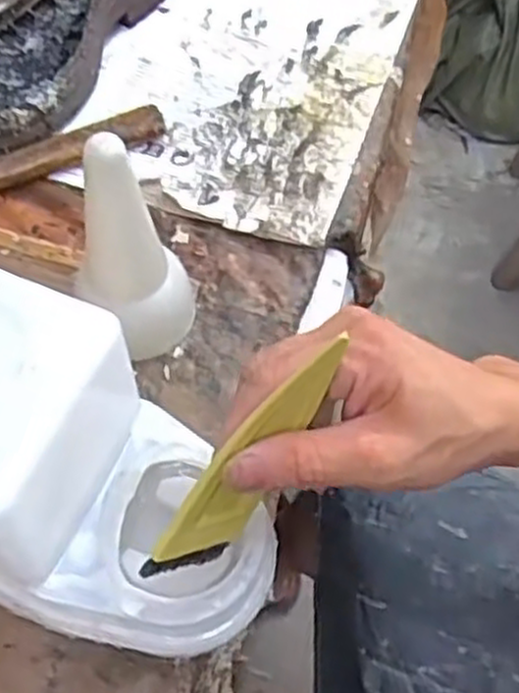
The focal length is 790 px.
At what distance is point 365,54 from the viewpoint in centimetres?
58.8

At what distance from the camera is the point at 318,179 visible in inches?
20.19

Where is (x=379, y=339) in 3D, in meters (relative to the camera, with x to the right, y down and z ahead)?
(0.045, -0.004, 0.305)

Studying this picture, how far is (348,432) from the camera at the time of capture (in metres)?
0.31

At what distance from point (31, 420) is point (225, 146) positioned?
0.29 metres

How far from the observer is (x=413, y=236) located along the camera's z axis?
138.4 cm

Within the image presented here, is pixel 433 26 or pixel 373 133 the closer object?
pixel 373 133

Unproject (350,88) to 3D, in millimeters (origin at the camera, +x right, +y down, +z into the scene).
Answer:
(67, -191, 568)

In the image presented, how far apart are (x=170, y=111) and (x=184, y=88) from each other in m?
0.03

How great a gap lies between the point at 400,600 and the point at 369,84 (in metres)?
0.37

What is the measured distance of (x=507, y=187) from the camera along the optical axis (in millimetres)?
1458

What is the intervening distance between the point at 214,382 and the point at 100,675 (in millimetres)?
156

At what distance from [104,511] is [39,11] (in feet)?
1.37

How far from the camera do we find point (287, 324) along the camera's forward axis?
46.8 centimetres

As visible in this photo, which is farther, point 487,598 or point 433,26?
point 433,26

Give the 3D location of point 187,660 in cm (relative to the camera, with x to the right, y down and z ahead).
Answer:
(-3.3, 13.9, 36.9)

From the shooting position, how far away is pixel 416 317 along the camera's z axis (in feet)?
4.22

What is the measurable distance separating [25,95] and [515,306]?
0.99m

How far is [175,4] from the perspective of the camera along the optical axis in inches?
24.35

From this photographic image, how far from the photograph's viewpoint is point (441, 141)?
152.5 centimetres
